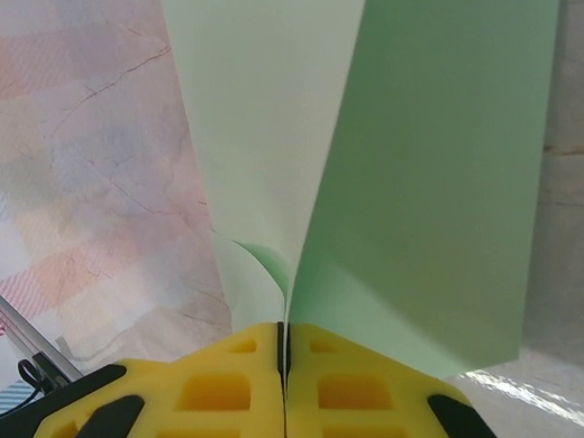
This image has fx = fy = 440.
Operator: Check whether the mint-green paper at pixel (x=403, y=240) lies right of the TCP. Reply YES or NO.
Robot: YES
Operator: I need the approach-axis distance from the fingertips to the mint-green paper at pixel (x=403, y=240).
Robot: 1.2 centimeters
